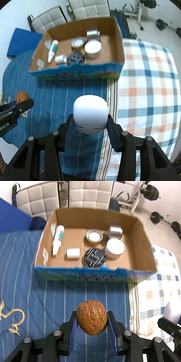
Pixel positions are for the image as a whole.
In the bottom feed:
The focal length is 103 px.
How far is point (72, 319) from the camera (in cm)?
9.8
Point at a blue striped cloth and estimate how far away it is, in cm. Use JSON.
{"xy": [7, 277], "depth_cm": 29.5}
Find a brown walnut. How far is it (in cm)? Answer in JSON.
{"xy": [92, 316], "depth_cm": 9.9}
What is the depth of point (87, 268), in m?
0.236
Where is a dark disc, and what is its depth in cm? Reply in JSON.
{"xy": [95, 256], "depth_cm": 32.9}
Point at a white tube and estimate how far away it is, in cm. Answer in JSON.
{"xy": [57, 239], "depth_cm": 32.7}
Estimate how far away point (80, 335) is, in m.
0.291
